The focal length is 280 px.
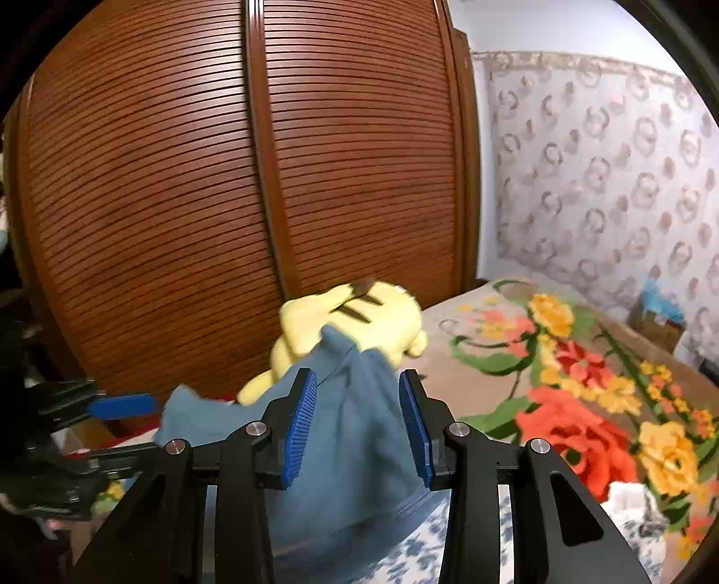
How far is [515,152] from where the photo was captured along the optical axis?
4.530 feet

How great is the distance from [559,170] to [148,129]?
1878 mm

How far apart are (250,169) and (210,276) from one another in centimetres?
30.2

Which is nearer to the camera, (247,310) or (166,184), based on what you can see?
(166,184)

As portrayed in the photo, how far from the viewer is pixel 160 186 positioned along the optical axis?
1.742ft

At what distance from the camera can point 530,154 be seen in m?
1.306

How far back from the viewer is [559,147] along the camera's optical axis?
111.9 centimetres

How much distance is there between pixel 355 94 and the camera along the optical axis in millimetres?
650

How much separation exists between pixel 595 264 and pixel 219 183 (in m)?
1.830

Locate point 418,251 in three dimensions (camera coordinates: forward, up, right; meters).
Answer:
(1.030, 0.229, 0.234)

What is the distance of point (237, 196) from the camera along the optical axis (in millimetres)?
655

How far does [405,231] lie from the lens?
959 millimetres

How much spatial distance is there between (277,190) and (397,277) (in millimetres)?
526

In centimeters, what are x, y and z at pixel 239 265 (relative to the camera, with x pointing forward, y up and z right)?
(73.3, 13.1, -31.7)

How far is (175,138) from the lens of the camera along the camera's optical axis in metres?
0.501

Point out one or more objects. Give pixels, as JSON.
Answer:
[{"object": "pants", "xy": [355, 431]}]

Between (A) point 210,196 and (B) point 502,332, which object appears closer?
(A) point 210,196

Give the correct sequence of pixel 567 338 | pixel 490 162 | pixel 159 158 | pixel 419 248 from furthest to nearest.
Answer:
1. pixel 490 162
2. pixel 419 248
3. pixel 567 338
4. pixel 159 158
